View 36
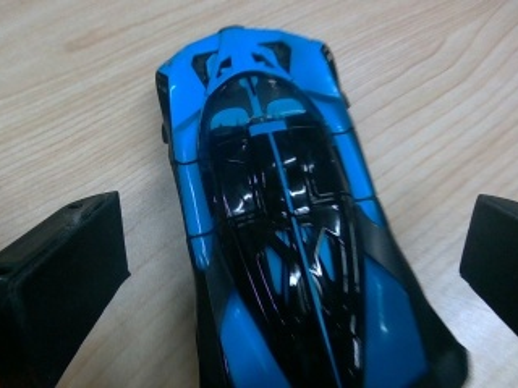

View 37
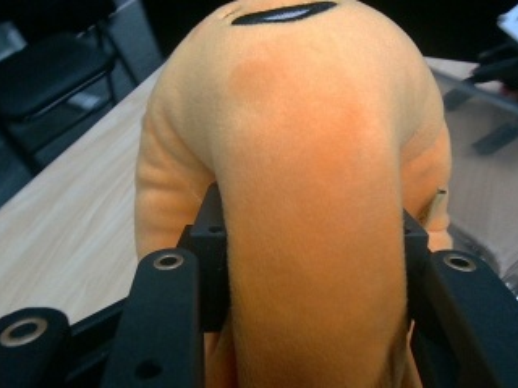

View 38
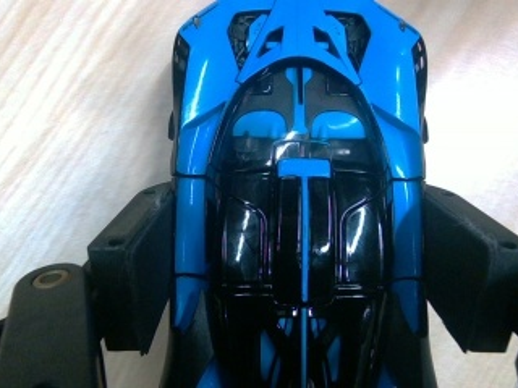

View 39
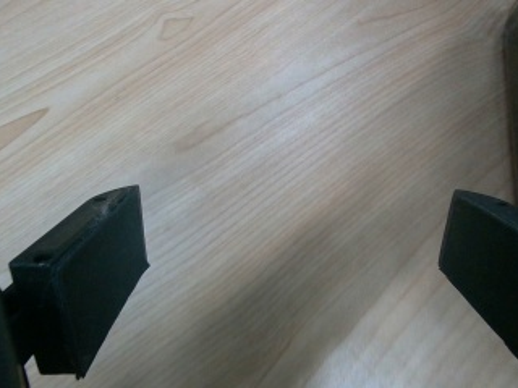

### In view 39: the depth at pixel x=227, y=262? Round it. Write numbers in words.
fourteen centimetres

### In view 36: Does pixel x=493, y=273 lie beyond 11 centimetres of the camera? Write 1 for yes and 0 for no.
0

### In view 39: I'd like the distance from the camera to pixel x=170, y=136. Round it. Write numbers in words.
sixteen centimetres

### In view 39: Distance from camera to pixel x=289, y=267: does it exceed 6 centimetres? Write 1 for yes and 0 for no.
1

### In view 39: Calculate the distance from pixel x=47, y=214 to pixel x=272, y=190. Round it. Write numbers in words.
nine centimetres

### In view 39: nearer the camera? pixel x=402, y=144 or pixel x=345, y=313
pixel x=345, y=313

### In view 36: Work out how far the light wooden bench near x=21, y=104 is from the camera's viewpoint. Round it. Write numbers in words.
fifteen centimetres

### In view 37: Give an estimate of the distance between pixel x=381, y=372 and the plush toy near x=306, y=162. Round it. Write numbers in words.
four centimetres

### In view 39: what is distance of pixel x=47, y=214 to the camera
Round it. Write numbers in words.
fifteen centimetres

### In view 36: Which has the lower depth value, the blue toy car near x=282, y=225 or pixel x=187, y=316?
the blue toy car near x=282, y=225

